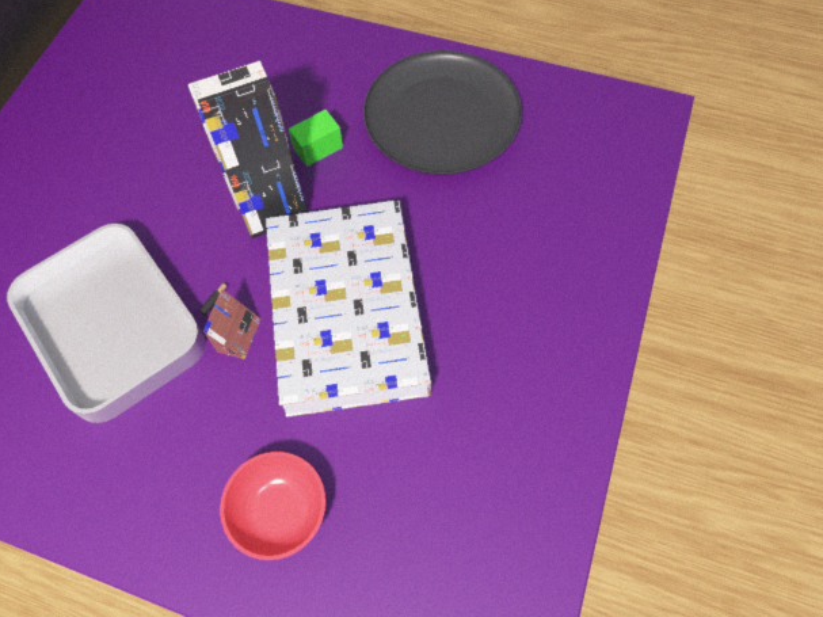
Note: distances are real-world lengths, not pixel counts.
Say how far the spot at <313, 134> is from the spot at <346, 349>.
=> 25 centimeters
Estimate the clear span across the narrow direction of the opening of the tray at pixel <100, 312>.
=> 13 centimeters
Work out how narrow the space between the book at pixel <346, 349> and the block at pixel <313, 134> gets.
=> 8 centimeters
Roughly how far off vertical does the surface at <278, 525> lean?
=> 90°
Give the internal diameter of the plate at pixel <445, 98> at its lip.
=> 17 centimeters
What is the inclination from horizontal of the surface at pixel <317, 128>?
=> 0°
